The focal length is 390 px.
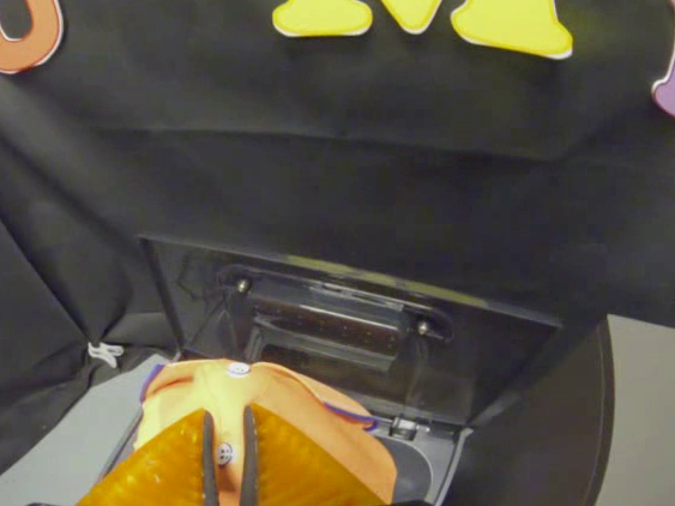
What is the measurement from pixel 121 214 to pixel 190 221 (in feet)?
0.561

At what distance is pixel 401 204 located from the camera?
606mm

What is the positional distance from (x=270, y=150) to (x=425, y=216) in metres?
0.271

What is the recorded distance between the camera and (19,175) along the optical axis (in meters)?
0.641

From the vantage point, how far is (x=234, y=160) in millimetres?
581

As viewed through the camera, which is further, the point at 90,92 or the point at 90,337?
the point at 90,337

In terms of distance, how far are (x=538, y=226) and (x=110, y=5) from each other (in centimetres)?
76.1

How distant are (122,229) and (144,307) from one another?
0.409 metres

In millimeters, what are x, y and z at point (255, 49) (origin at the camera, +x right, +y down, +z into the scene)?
(-85, -298, 421)

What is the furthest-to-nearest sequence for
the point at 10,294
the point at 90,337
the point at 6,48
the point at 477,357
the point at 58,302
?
the point at 90,337, the point at 58,302, the point at 10,294, the point at 6,48, the point at 477,357

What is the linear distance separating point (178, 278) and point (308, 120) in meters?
0.314

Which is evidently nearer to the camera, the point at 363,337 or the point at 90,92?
the point at 363,337

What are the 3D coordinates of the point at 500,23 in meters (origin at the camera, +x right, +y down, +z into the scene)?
(0.218, -0.298, 0.341)

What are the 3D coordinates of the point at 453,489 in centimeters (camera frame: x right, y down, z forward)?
(14.8, 28.1, 32.4)

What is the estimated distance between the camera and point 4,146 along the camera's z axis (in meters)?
0.580

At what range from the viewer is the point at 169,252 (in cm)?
30.3

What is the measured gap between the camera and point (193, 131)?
54.0 cm

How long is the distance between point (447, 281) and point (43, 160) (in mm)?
879

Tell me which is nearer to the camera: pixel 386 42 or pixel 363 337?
pixel 363 337

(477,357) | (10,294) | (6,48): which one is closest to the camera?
(477,357)

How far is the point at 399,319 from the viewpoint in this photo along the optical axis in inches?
11.54

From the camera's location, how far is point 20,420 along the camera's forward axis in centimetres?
83.4

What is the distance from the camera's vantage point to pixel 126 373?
1.107 m
